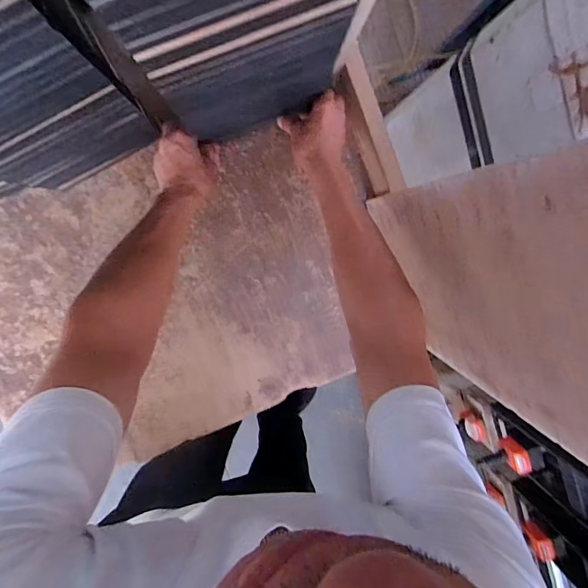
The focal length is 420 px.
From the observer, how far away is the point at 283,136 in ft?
2.16

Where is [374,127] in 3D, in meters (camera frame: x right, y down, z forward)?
(0.113, -0.235, 0.589)

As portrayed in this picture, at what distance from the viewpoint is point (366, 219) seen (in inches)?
20.28

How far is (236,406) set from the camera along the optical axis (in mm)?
715

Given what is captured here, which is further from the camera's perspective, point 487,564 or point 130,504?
point 130,504

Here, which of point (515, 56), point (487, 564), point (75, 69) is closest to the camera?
point (487, 564)

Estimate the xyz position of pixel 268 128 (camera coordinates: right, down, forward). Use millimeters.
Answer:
(-40, -260, 654)

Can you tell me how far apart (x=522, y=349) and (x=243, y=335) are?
0.44 m

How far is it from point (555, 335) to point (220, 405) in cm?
53.7

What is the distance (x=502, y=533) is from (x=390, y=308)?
0.21 meters

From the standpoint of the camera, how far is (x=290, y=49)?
39.0 centimetres

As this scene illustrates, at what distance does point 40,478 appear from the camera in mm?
267

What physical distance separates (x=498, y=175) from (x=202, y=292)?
494 millimetres

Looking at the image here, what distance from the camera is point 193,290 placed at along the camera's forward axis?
2.242 ft

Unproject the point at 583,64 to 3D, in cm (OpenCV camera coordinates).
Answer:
(34.6, -27.4, 50.0)

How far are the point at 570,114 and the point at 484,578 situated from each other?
555mm

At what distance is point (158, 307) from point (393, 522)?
0.29m

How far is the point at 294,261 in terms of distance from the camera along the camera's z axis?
2.276ft

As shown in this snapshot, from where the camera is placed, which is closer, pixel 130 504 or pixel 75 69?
pixel 75 69

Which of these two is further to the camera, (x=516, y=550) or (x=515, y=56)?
(x=515, y=56)

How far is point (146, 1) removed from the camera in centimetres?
25.5

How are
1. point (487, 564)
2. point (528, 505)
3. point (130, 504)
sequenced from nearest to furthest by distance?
point (487, 564), point (130, 504), point (528, 505)

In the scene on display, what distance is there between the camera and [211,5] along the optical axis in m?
0.28
